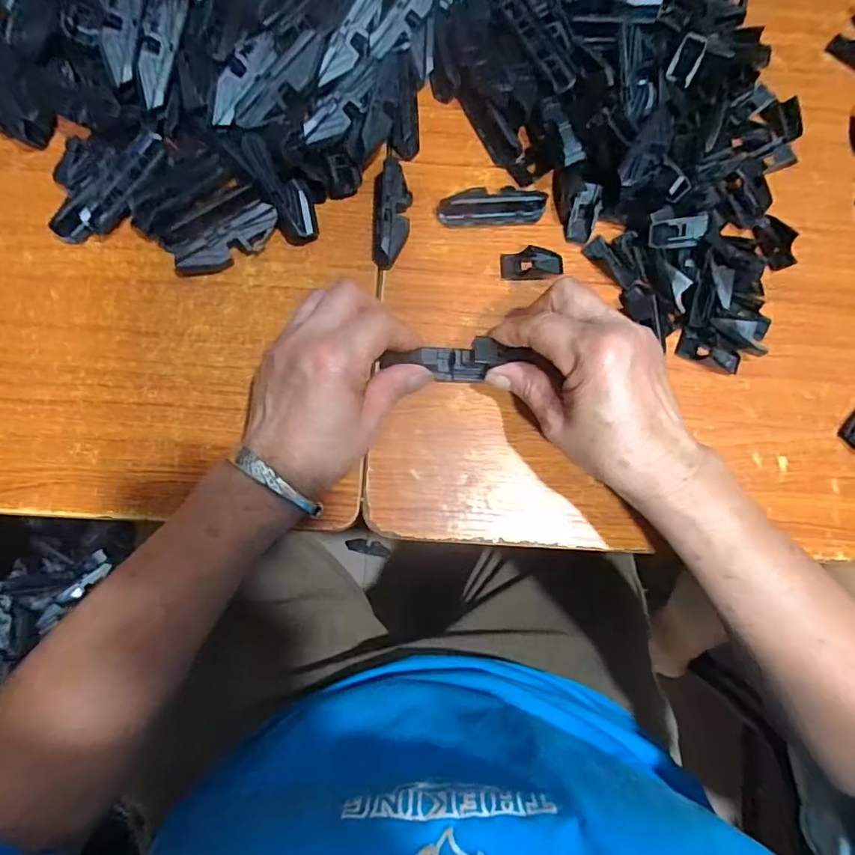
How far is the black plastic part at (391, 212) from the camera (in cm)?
35.4
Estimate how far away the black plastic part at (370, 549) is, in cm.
89.7
